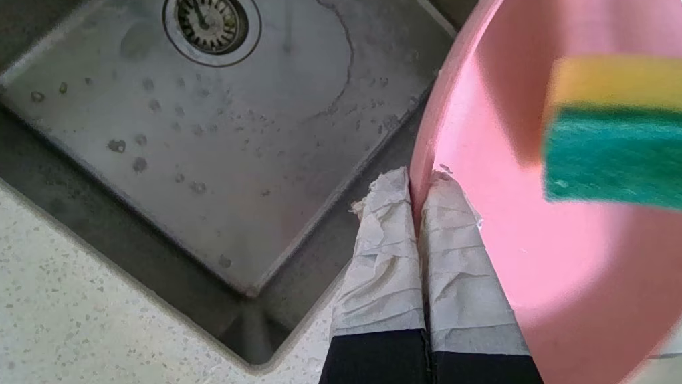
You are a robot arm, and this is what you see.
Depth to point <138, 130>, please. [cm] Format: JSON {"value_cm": 52.7}
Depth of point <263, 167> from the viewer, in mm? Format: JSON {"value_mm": 558}
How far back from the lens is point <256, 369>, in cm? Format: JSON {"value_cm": 34.8}
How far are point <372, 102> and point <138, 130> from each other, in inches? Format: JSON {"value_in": 11.5}
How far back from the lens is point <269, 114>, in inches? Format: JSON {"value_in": 22.2}
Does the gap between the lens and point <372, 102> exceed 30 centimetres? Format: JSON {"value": true}
